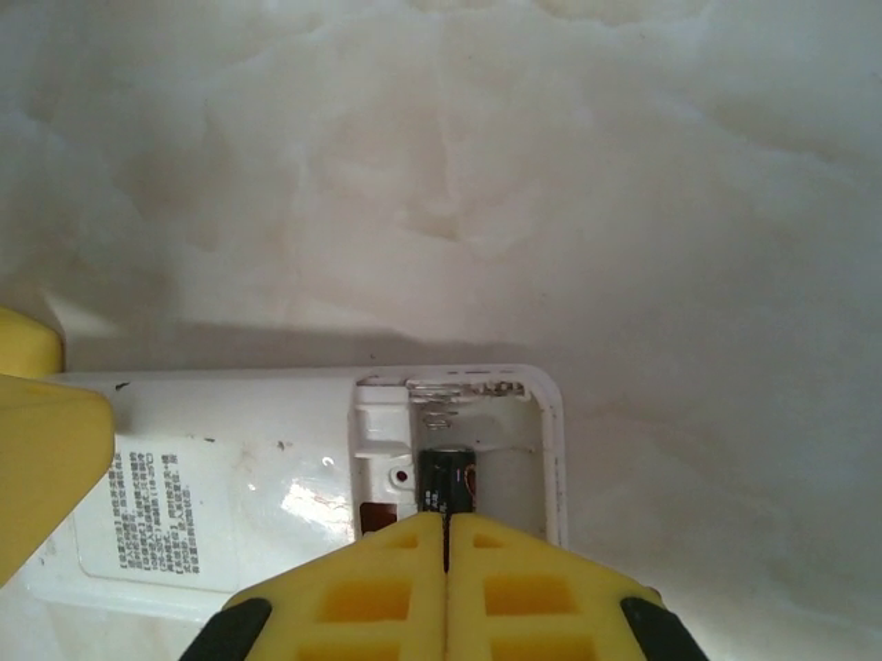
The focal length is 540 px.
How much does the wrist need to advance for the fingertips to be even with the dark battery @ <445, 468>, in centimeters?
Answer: 0.8 cm.
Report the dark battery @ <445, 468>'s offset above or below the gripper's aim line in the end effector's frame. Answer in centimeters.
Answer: 0.9 cm up.
